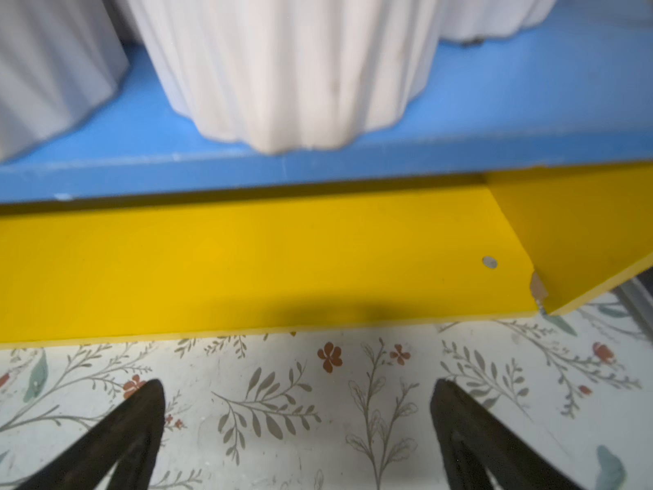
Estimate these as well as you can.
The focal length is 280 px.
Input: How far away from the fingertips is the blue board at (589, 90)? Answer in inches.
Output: About 5.2 inches.
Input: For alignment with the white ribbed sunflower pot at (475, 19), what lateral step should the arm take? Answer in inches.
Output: 2.5 inches to the right, roughly.
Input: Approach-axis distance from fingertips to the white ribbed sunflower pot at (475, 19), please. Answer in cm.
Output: I'd say 6.1 centimetres.
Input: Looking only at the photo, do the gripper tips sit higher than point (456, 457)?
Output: Yes.
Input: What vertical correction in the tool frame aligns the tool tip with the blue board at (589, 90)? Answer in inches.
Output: It's 3.5 inches up in the gripper's frame.
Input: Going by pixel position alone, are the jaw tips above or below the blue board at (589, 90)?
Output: The jaw tips appear below the blue board at (589, 90) in the photo.
